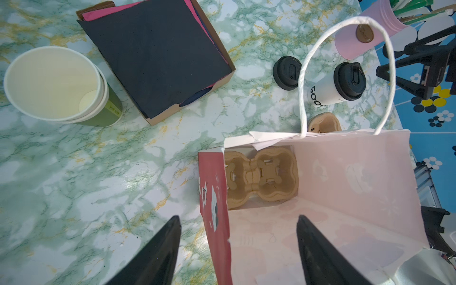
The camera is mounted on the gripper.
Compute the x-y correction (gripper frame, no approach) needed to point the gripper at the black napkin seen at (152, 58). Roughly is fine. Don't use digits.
Left by sixteen centimetres / up by seven centimetres.
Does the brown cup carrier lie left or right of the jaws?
Right.
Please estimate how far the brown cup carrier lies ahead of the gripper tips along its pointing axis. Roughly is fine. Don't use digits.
Twenty-two centimetres.
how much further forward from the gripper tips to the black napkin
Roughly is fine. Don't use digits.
Twenty-seven centimetres.
